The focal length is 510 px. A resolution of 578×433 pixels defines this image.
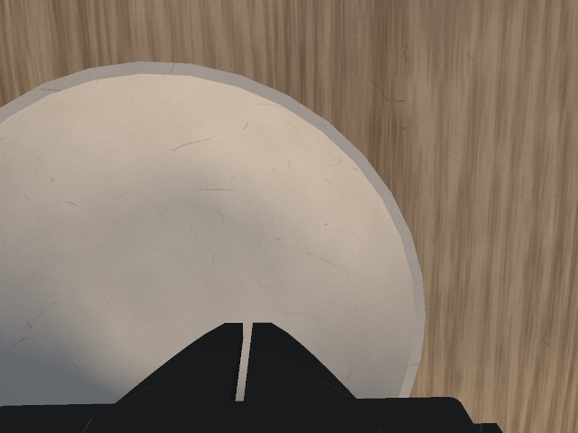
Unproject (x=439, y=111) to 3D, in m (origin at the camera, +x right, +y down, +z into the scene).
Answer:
(0.049, -0.035, 0.167)

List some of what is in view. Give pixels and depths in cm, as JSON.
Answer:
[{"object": "bowl", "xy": [191, 234], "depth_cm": 17.1}]

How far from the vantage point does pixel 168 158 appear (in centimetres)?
16.1

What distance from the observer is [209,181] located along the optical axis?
0.167 meters

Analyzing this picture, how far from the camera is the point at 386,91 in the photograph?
165 millimetres

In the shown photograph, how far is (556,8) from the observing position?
16.1 cm

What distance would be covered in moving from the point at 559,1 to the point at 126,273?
6.52 inches

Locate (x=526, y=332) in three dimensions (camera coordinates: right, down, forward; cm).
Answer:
(8.7, 4.2, 18.6)

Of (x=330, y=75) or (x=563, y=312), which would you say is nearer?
(x=330, y=75)

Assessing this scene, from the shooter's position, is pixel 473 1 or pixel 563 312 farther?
pixel 563 312

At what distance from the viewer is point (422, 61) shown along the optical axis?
6.44 inches

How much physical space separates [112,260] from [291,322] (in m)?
0.065

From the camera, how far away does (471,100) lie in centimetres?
16.7

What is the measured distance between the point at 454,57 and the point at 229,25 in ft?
0.237

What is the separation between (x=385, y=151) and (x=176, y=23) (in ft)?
0.256

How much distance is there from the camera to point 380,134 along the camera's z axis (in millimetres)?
169

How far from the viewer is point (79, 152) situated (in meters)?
0.153
